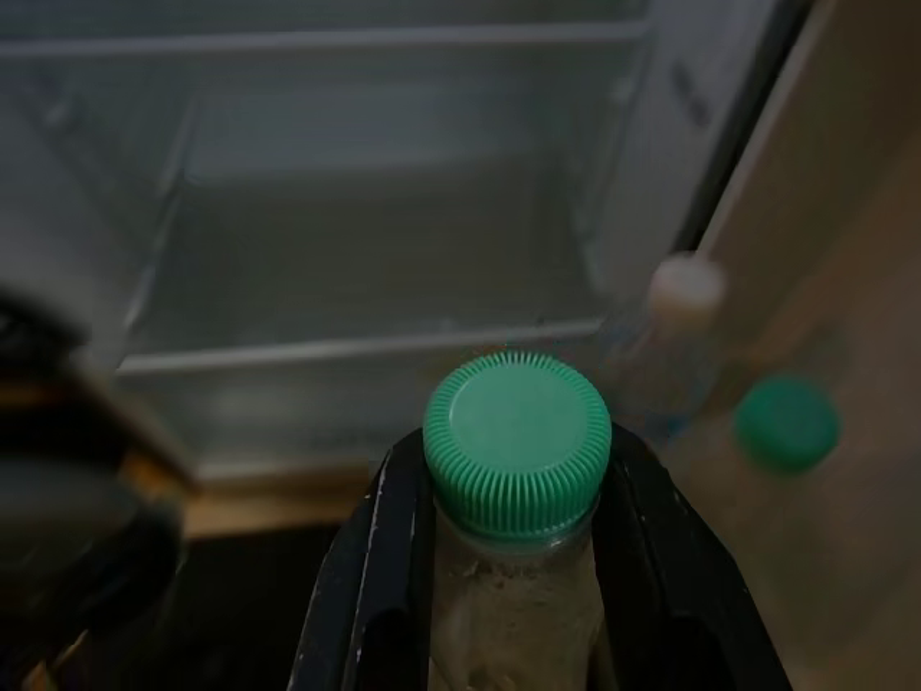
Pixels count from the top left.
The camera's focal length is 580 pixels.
Question: Grasp planning: width of the teal cap at pixel <518, 445> (metres)? Reply in plain English.
Answer: About 0.027 metres, judging by the image.

Question: What's the distance to the teal cap at pixel <518, 445> from the camera position (metres)? Reply in plain English.
Answer: Approximately 0.084 metres.

